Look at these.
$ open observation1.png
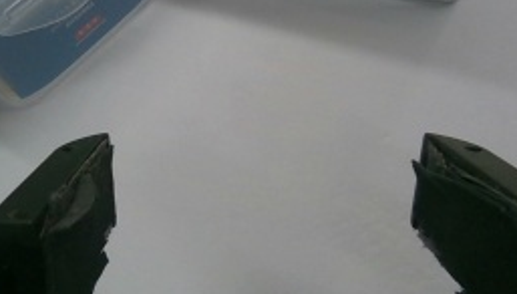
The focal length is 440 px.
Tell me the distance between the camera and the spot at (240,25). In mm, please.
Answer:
244 mm
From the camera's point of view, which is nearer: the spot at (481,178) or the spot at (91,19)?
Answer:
the spot at (481,178)
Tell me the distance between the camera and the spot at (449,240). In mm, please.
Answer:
90 mm
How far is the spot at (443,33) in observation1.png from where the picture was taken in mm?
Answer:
222 mm
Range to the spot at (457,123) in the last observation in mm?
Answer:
198 mm
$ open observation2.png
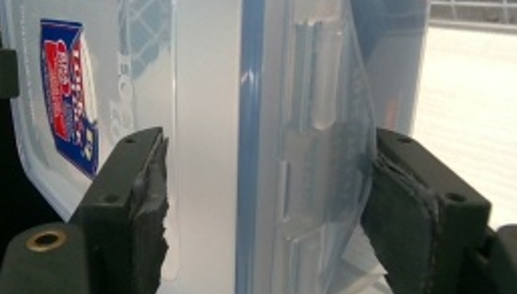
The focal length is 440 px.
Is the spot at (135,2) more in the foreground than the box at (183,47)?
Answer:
no
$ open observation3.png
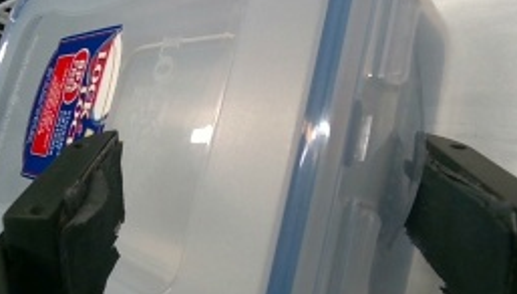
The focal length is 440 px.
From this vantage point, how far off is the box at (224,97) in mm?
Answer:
94 mm
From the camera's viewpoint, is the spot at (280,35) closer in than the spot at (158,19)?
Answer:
yes
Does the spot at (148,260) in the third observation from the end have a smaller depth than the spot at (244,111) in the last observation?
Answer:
no
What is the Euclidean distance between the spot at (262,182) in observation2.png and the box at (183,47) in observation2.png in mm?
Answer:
36 mm
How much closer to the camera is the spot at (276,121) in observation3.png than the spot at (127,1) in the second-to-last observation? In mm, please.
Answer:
43 mm
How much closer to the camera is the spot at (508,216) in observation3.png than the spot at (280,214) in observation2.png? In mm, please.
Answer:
25 mm
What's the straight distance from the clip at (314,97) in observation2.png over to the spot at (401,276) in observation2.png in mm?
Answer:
40 mm
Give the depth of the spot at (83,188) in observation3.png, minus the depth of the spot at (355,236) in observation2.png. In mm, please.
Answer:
-54 mm
